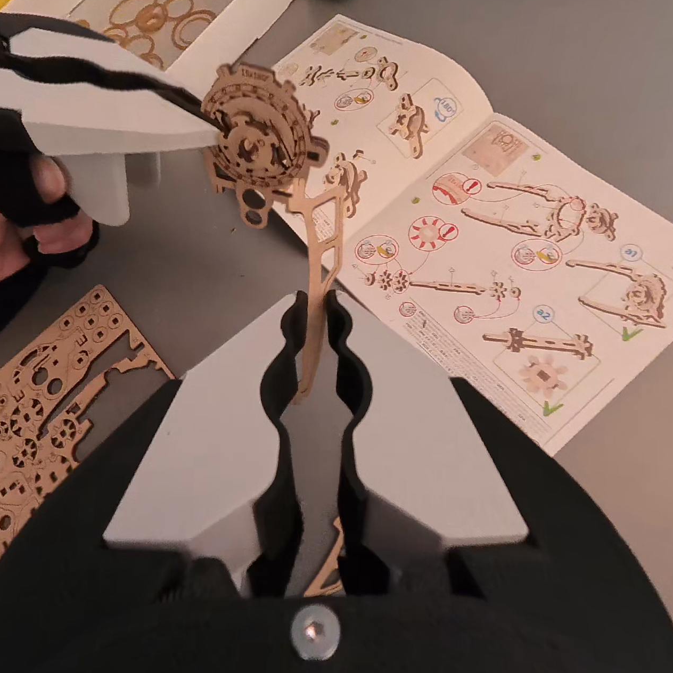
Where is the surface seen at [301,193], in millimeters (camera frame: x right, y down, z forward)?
(-13, -51, 152)

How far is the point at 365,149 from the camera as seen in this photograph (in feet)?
0.827

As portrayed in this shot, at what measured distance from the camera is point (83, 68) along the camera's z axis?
16.4 cm

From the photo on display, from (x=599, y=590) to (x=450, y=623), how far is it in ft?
0.076

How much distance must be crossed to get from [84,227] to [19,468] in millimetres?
142

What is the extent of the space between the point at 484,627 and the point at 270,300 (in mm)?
214

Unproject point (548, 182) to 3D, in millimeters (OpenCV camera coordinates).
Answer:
(117, -86, 243)

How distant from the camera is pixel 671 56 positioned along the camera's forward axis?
25.7 cm

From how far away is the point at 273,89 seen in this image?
5.58 inches

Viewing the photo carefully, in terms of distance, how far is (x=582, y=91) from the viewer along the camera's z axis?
0.259m

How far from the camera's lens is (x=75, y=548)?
0.062 meters

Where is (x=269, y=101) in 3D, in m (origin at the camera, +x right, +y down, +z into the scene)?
(-0.024, -0.081, 0.145)

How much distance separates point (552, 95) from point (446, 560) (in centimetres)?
28.9

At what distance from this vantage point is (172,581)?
2.35 inches

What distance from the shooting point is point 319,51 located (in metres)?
0.298

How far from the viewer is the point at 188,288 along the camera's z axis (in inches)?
10.27

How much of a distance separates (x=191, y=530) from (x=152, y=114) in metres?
0.144
